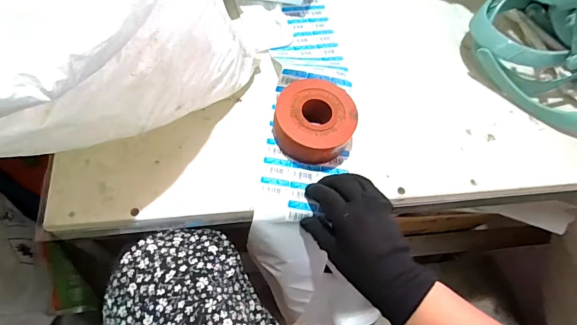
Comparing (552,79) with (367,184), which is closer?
(367,184)

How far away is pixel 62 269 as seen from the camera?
0.87 meters

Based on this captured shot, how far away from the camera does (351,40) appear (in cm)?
58.0

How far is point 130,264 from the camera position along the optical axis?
0.39 meters

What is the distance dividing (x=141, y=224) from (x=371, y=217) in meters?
0.25

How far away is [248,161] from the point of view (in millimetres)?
465

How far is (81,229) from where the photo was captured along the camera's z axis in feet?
1.32

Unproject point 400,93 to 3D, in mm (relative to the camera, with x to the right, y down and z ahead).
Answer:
(155, -98, 543)

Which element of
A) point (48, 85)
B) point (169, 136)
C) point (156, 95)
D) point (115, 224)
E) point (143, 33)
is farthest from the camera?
point (169, 136)

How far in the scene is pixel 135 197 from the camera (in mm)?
427

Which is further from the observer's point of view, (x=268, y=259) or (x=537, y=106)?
(x=537, y=106)

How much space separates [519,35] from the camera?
24.65 inches

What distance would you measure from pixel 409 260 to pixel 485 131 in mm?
243

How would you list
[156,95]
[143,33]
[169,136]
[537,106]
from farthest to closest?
[537,106]
[169,136]
[156,95]
[143,33]

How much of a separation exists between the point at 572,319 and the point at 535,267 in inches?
16.95

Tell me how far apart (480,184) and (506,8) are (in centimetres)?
31.5

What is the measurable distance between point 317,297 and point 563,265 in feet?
1.53

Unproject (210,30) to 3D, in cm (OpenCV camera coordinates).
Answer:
(-8.9, -15.0, 41.4)

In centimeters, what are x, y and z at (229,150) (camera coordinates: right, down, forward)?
(-7.5, -1.6, 46.8)

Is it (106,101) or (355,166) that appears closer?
(106,101)

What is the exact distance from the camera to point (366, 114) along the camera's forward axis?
51.7 centimetres

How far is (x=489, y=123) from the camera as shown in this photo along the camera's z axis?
0.54 metres

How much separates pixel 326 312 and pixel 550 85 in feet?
1.96
